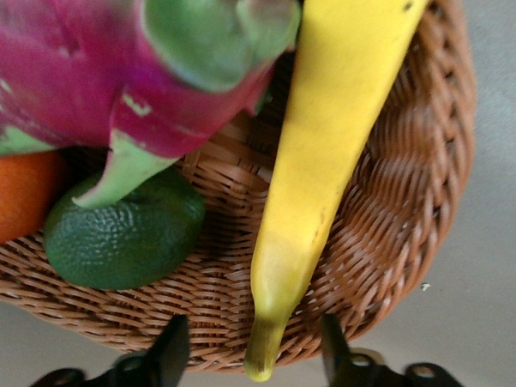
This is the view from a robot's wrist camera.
Input: Claim one: the yellow banana at (x=353, y=45) sits left of the dragon fruit at (x=140, y=79). Claim two: the yellow banana at (x=353, y=45) sits right of the dragon fruit at (x=140, y=79). Which claim is true, the second claim or the first claim?
Output: the second claim
Input: Which direction of camera yaw, right or left, would bring the yellow banana at (x=353, y=45) closer to the middle of the image?
Output: right
Input: Which border of the frame, right or left, lies nearest the dragon fruit at (x=140, y=79)?
Output: left
